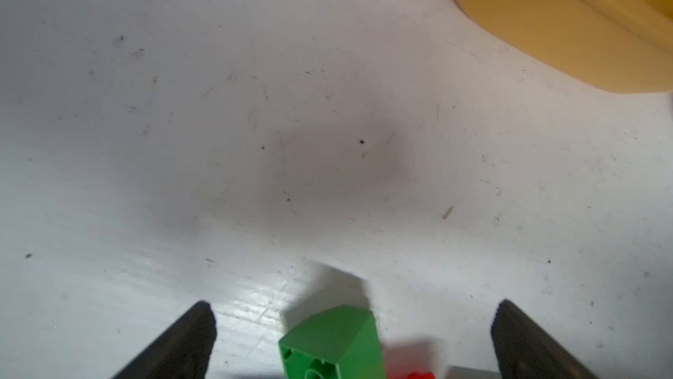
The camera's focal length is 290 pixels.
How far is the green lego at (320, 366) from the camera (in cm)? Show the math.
Actual size ~ 4.1 cm
Edge pixels: (285, 374), (381, 354)
Apparent size = sqrt((381 - 285)**2 + (374 - 354)**2) = 98 px
Distance = focal length * actual size / apparent size = 290 * 4.1 / 98 = 12.1 cm
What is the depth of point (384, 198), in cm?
14.0
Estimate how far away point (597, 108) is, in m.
0.16
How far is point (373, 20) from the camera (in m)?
0.14
